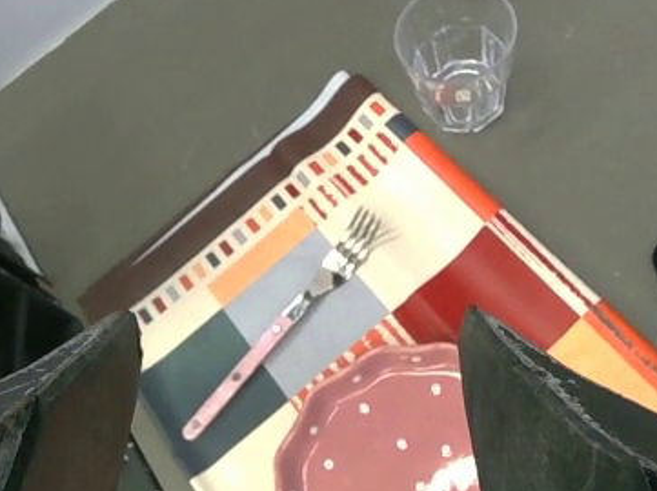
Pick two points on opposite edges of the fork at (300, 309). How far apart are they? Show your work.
True span ~ 20.6 cm
Endpoints: (203, 431), (376, 215)
Span in the image = sqrt((376 - 203)**2 + (431 - 215)**2) = 277 px
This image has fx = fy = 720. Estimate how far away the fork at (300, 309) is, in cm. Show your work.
Depth = focal length * true span / span in the image = 720 * 20.6 / 277 = 53.5 cm
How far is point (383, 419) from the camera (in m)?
0.49
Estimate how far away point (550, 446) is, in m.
0.09
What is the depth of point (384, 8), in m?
0.62
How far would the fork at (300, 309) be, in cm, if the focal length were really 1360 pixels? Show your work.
Depth = focal length * true span / span in the image = 1360 * 20.6 / 277 = 101.1 cm
